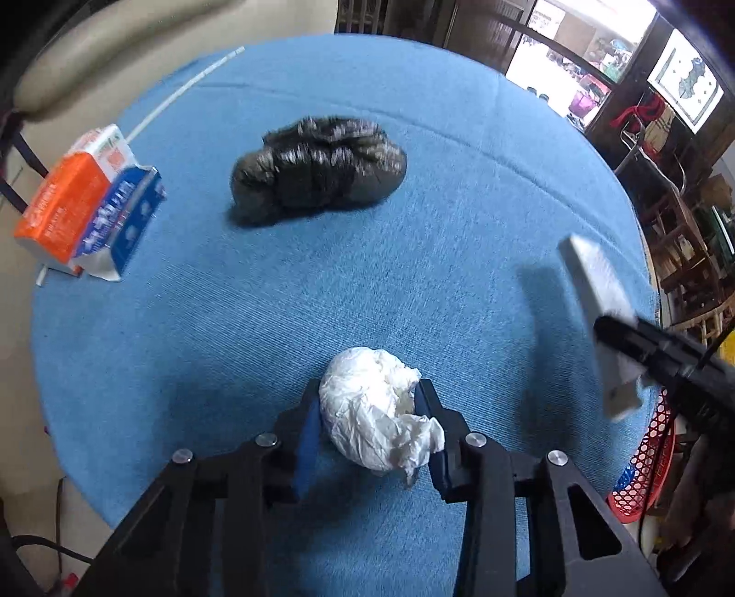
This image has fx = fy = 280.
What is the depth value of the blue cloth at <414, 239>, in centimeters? 18.8 centimeters.
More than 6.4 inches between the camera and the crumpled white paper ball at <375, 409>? No.
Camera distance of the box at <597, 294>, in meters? Somewhere near 0.131 meters.
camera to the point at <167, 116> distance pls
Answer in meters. Roughly 0.235 meters.
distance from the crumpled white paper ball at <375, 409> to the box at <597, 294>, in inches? 6.0 inches
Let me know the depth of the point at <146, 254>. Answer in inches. It's about 6.5 inches away.
